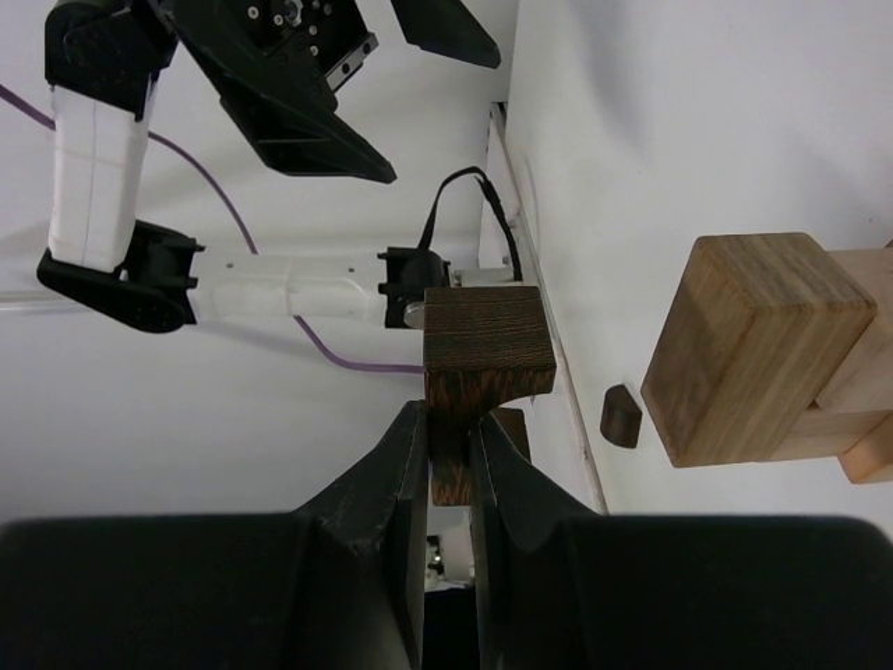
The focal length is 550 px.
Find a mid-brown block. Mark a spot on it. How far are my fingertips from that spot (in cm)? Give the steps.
Where the fingertips would meet: pixel (446, 421), depth ≈ 14.9 cm
Mid-brown block: pixel (768, 317), depth ≈ 11.4 cm
Ahead = object depth - fingertip depth = 11.4 - 14.9 = -3.5 cm
Right of the fingertips ≈ 6.8 cm
Down from the fingertips ≈ -2.7 cm
Straight-line distance = √(ahead² + right² + down²) = √((-3.5)² + 6.8² + (-2.7)²) = 8.1 cm
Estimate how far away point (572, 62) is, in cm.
44.0
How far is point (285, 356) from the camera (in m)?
1.228
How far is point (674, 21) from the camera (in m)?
0.277
